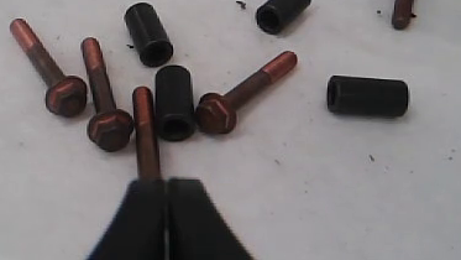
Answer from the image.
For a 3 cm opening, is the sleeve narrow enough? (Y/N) Y
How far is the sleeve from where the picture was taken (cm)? Estimated at 26.6 cm.
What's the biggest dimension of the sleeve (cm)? About 3.6 cm.
